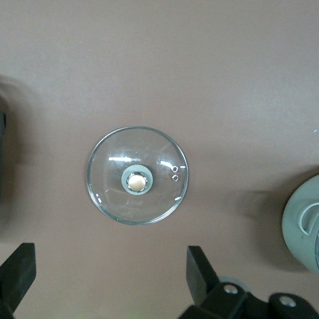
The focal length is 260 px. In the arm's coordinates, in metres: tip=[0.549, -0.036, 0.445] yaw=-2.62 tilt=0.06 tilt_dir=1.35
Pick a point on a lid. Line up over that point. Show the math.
Lid: at (137, 174)
Going straight down, the gripper lands at: (131, 162)
Error right in the picture ≈ 0.012 m
Error up in the picture ≈ -0.019 m
Picture right, in the arm's axes = (cos(yaw), sin(yaw)) = (cos(-2.62), sin(-2.62)) = (-0.867, -0.498)
Picture up, in the arm's axes = (-sin(yaw), cos(yaw)) = (0.498, -0.867)
Move = error right × picture right + error up × picture up = 0.012 × (-0.867, -0.498) + (-0.019) × (0.498, -0.867) = (-0.020, 0.010) m
Target = tip + move = (0.549, -0.036) + (-0.020, 0.010) = (0.529, -0.026) m
Distance to move = √((-0.020)² + 0.010²) = 0.022 m
Lined up before the move (within 0.02 m)? 0.022 ≥ 0.02, so no
